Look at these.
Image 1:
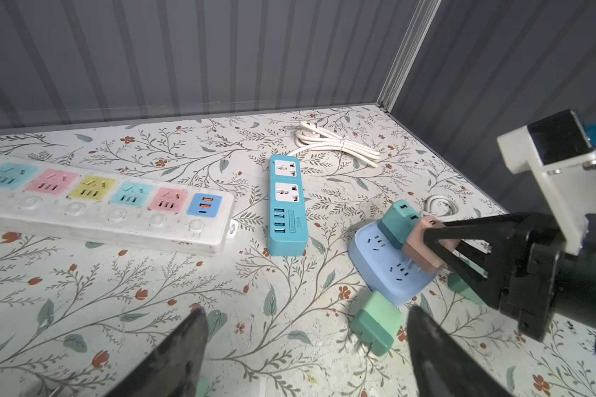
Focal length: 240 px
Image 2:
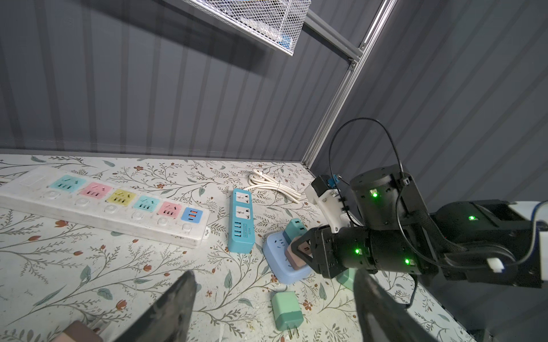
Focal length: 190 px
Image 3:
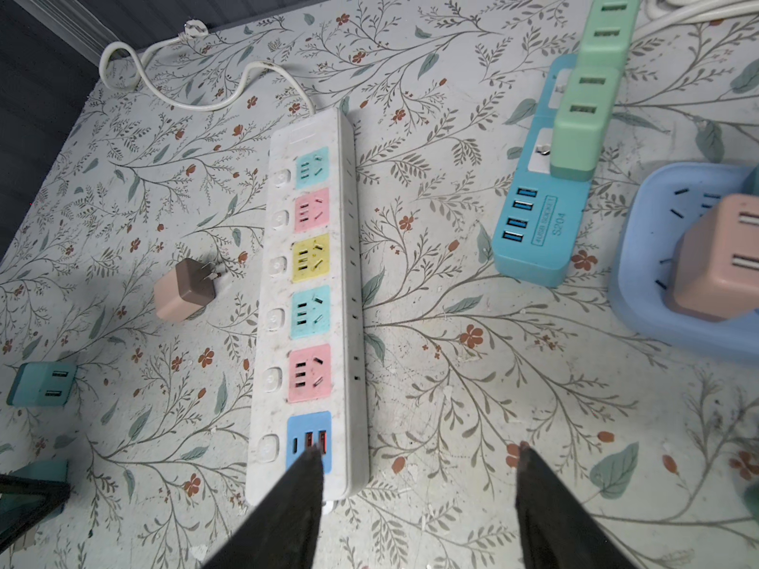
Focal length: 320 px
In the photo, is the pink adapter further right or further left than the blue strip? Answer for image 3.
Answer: right
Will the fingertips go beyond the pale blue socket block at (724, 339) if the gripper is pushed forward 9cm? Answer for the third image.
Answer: yes
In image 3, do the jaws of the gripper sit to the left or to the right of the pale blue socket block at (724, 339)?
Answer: left
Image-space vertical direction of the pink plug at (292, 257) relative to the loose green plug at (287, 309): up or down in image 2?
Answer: up
